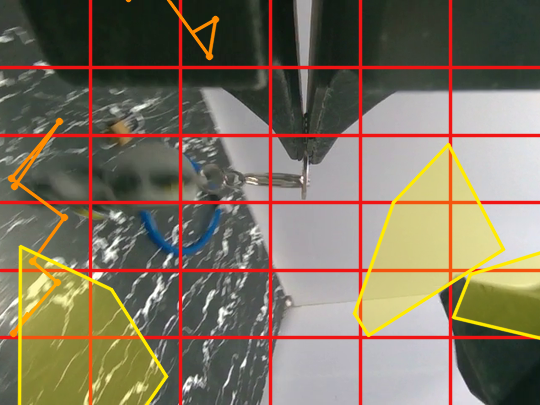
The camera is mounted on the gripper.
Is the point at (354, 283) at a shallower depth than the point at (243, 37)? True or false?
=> False.
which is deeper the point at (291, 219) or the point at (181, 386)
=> The point at (291, 219).
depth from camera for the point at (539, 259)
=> Approximately 823 mm.
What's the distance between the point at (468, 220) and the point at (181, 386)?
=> Approximately 692 mm.
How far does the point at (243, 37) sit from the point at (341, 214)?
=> Approximately 881 mm.
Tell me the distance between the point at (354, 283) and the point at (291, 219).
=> Approximately 257 mm.
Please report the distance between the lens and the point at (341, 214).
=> Approximately 893 mm.
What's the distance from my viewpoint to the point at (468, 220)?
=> Approximately 819 mm.
